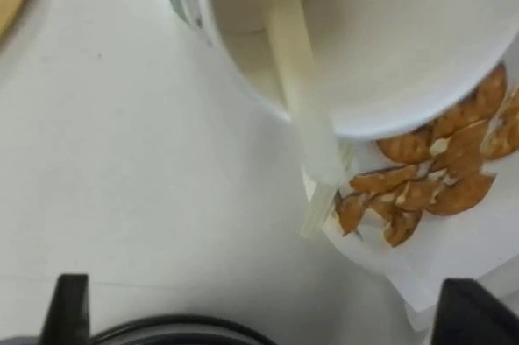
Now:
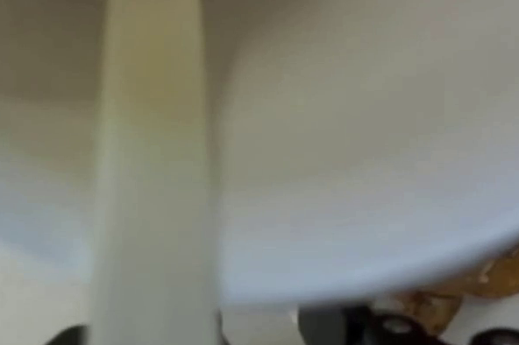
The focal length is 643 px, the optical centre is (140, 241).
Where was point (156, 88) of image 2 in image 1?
[300, 63]
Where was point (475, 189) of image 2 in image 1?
[416, 101]
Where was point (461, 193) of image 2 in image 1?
[411, 102]
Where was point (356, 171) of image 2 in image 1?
[373, 98]
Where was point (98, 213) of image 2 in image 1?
[291, 101]
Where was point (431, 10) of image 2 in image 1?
[402, 38]
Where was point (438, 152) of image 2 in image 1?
[404, 90]
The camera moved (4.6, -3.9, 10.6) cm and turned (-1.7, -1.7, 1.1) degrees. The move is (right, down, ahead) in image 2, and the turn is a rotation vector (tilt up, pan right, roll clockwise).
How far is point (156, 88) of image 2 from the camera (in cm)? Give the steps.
In image 1: (300, 63)
Lens distortion: small
Corrected for the turn = (300, 63) rotated by (1.7, 1.7, -1.1) degrees = (318, 38)
Shift in x = 318 - 156 = 162 px
Pixels from centre = 318 - 140 = 178 px
Depth = (focal length · move right - pixels from centre · move ahead) / shift = (643 · 4.6 - 178 · 10.6) / 162 = (2957.8 - 1886.8) / 162 = 1071 / 162 = 6.6 cm
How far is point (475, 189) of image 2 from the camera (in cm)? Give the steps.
In image 1: (416, 101)
Lens distortion: small
Corrected for the turn = (416, 101) rotated by (1.7, 1.7, -1.1) degrees = (438, 73)
Shift in y = 73 - 189 = -116 px
Pixels from centre = 73 - 241 = -168 px
Depth = (focal length · move down - pixels from centre · move ahead) / shift = (643 · (-3.9) - (-168) · 10.6) / (-116) = (-2507.7 - (-1780.8)) / (-116) = -726.9 / (-116) = 6.3 cm
